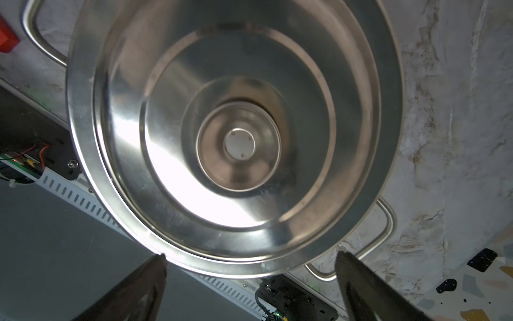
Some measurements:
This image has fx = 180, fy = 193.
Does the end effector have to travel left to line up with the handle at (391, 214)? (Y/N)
N

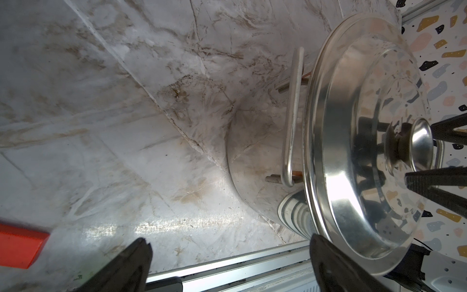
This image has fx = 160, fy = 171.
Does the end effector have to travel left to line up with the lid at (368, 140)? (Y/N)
N

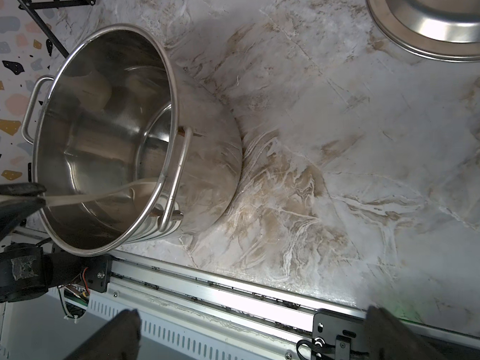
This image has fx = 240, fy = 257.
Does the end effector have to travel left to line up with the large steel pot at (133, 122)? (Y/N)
Y

